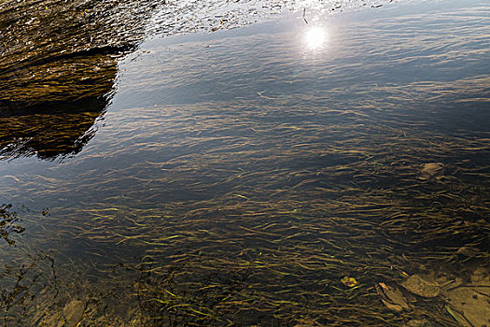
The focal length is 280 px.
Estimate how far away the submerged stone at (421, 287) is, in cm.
138.1
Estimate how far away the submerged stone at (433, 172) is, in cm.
199.4
